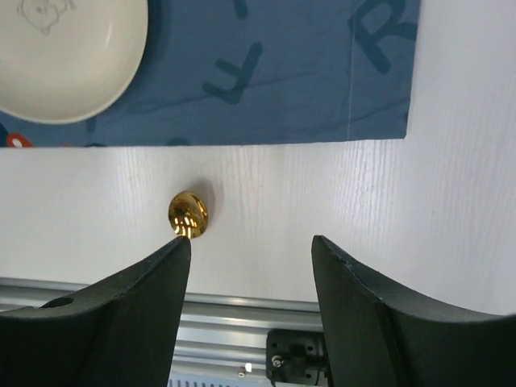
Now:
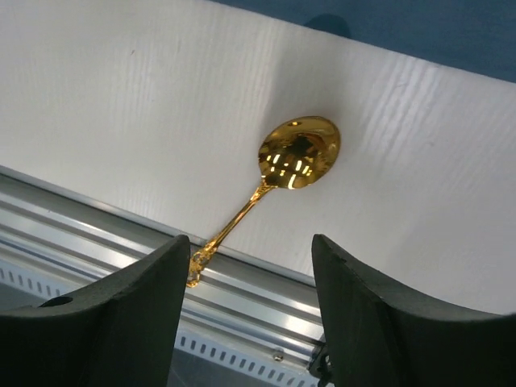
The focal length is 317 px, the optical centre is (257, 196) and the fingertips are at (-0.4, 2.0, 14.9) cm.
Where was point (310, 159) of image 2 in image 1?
[189, 214]
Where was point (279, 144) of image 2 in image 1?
[170, 212]
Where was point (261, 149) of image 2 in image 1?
[167, 217]
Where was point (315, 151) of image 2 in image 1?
[186, 209]
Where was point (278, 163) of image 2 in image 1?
[178, 222]
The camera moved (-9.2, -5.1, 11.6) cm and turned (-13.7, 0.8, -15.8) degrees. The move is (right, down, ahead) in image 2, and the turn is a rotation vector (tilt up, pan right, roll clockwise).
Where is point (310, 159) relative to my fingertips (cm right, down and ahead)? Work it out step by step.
In image 1: (189, 214)
Lens distortion: small
Without the rotation = (189, 214) rotated by (13.7, -0.8, 15.8) degrees = (191, 118)
Parallax in x = 191 - 310 = -119 px
Pixels from centre = 191 - 257 = -66 px
Depth = (focal length · move right - pixels from centre · move ahead) / parallax = (317 · (-9.2) - (-66) · 11.6) / (-119) = (-2916.4 - (-765.6)) / (-119) = -2150.8 / (-119) = 18.1 cm
Right of the camera = (x - centre x) · depth / focal length = (310 - 257) · 18.1 / 317 = 3.0 cm
Down from the camera = (y - centre y) · depth / focal length = (159 - 196) · 18.1 / 317 = -2.1 cm
Offset = (right, down, depth) - fingertips = (3.0, -2.1, 18.1) - (-0.4, 2.0, 14.9) = (3.4, -4.1, 3.2) cm
Between the fingers? no
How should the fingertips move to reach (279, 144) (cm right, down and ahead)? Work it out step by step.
In image 1: (170, 212)
Lens distortion: small
Without the rotation = (170, 212) rotated by (13.7, -0.8, 15.8) degrees = (172, 110)
Parallax in x = 172 - 279 = -107 px
Pixels from centre = 172 - 257 = -85 px
Depth = (focal length · move right - pixels from centre · move ahead) / parallax = (317 · (-9.2) - (-85) · 11.6) / (-107) = (-2916.4 - (-986)) / (-107) = -1930.4 / (-107) = 18.0 cm
Right of the camera = (x - centre x) · depth / focal length = (279 - 257) · 18.0 / 317 = 1.2 cm
Down from the camera = (y - centre y) · depth / focal length = (144 - 196) · 18.0 / 317 = -3.0 cm
Offset = (right, down, depth) - fingertips = (1.2, -3.0, 18.0) - (-0.4, 2.0, 14.9) = (1.6, -5.0, 3.1) cm
Between the fingers? no
